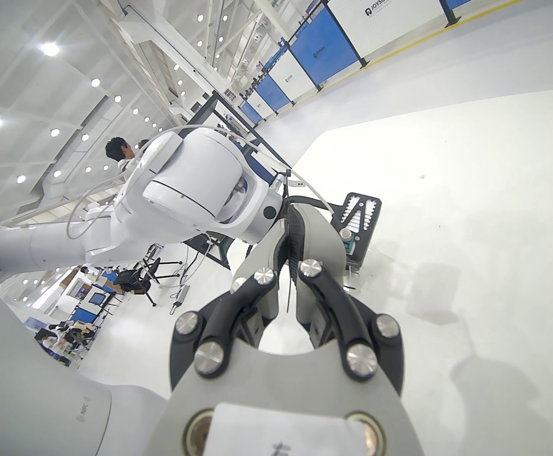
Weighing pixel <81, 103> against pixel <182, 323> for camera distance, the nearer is pixel <182, 323>.
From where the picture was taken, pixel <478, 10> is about one hundred eighty-two centimetres away.
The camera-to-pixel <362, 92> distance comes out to two hundred seventy-five centimetres.
